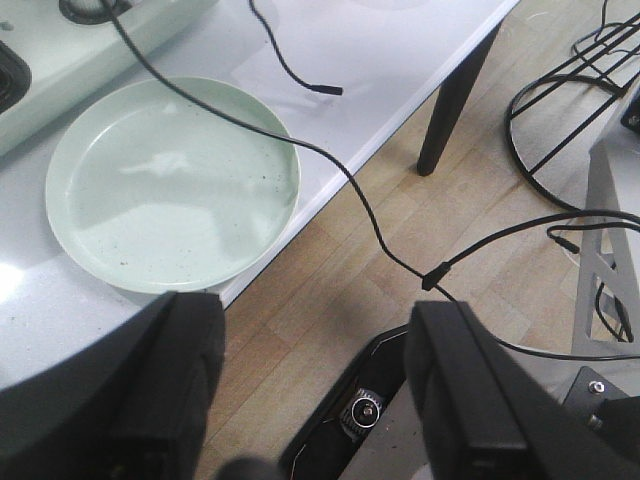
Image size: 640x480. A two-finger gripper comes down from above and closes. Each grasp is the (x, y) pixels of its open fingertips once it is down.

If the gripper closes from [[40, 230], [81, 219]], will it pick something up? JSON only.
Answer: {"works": true}

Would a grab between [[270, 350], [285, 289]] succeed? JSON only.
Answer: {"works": false, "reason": "misses"}

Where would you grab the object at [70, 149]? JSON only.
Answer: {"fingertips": [[264, 205], [312, 224]]}

